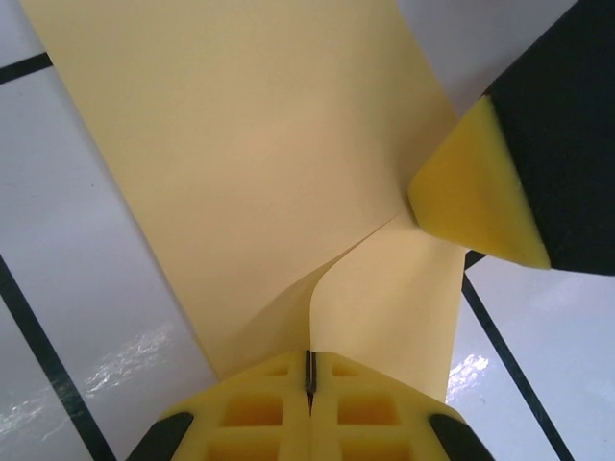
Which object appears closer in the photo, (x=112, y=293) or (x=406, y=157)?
(x=112, y=293)

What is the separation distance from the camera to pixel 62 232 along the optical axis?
3.51 inches

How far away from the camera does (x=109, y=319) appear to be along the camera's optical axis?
0.291 feet

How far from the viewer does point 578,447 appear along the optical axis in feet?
0.359

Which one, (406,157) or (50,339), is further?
(406,157)

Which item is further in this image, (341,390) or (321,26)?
(321,26)

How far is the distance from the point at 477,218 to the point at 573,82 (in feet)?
0.098

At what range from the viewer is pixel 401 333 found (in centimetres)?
10.1

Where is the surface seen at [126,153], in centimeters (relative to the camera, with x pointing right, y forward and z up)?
(-4.5, 9.4, 2.0)

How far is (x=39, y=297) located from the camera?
0.086m

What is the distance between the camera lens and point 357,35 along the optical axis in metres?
0.113

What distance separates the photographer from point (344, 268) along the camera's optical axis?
101mm

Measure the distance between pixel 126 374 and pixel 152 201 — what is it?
41 mm

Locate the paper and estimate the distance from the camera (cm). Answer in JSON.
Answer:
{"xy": [250, 163], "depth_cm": 10.1}

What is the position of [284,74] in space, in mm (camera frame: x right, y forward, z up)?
(-6, 106, 44)

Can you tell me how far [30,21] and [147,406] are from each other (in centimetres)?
9.9

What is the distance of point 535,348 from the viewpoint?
0.111 meters

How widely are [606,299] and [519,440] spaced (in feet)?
0.173
